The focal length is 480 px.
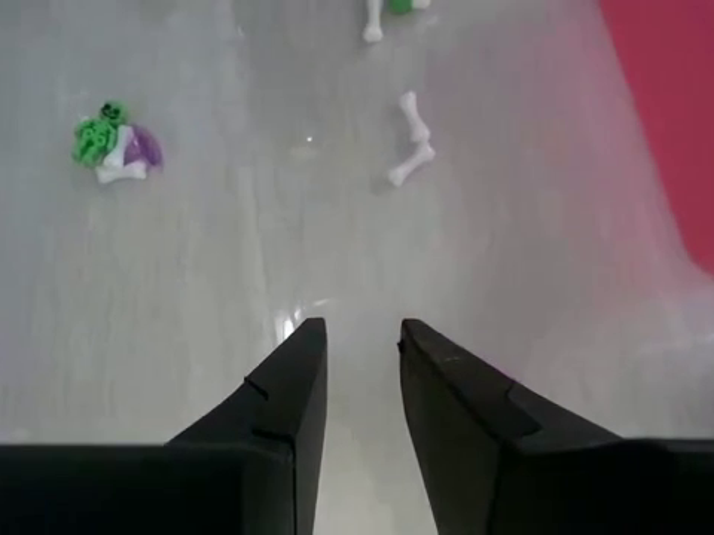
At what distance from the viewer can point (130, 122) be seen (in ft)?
0.769

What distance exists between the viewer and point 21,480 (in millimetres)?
32

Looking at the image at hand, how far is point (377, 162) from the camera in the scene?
0.228 meters

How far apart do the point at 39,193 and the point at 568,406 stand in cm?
26.8

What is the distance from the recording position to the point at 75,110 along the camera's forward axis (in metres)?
0.239

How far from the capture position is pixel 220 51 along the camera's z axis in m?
0.240

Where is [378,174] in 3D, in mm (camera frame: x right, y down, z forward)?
(10, -43, 227)

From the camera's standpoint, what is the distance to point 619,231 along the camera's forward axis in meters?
0.218

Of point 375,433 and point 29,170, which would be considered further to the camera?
point 29,170

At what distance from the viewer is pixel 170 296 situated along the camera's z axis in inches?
8.74

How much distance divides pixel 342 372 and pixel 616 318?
120mm

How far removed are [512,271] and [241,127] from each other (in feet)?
0.473

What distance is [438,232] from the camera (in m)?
0.221

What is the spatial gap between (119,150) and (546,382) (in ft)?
0.729

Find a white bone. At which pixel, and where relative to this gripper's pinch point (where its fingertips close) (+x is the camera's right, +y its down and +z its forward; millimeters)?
(415, 122), offset (23, -86, 118)

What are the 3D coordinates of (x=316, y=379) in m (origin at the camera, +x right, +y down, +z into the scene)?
(-0.007, 0.018, 0.077)

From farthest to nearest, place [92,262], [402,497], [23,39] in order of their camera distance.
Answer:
1. [23,39]
2. [92,262]
3. [402,497]

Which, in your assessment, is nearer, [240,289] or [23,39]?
[240,289]
